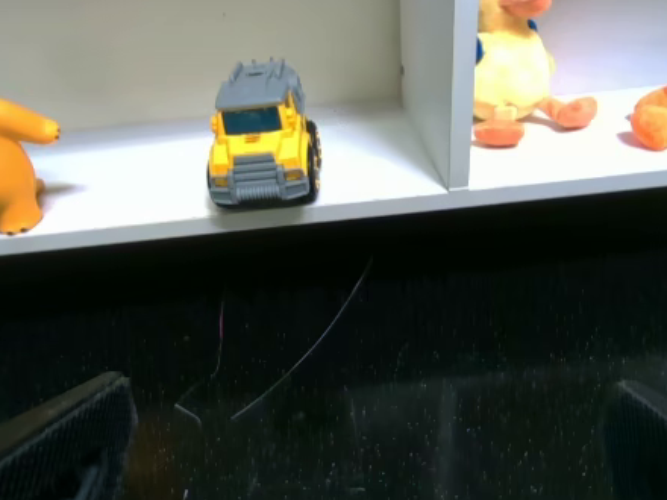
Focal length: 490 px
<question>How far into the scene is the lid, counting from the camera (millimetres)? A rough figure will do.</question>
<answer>No lid in this image.</answer>
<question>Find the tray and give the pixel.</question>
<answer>No tray visible.</answer>
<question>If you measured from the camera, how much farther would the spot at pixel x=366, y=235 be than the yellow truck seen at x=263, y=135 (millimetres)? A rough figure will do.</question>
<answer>186 mm.</answer>
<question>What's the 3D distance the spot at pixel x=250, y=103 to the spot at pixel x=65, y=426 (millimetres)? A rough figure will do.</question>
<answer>196 mm.</answer>
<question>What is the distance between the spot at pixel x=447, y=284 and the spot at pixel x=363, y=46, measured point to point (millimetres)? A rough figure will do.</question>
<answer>215 mm.</answer>
